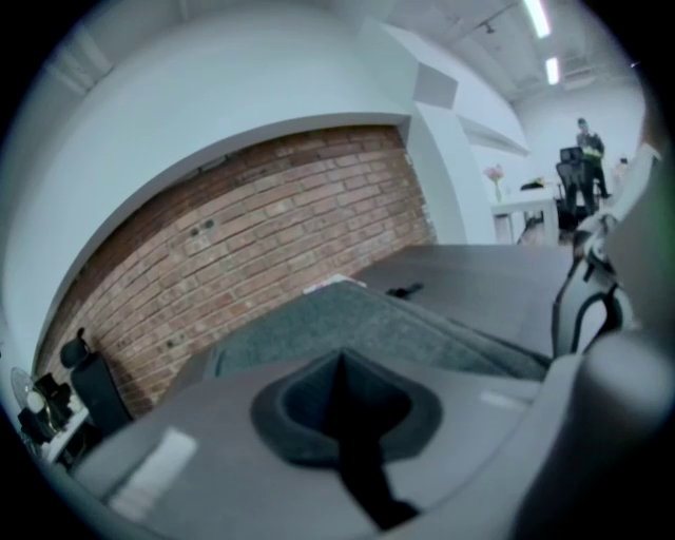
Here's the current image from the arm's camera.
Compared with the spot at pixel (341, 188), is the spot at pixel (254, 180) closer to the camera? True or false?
true

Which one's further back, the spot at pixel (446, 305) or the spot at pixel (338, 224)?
The spot at pixel (338, 224), I'd say.

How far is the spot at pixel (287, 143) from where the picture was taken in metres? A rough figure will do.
I'd say 0.56 m.

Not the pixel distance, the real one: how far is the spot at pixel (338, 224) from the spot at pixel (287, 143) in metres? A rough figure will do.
They're about 0.42 m apart.

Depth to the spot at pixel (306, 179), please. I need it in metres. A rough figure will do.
0.60 m, roughly.

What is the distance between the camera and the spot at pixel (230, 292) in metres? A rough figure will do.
That's 0.55 m.

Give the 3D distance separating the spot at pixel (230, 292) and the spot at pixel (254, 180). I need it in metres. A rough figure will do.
Best guess: 0.46 m.

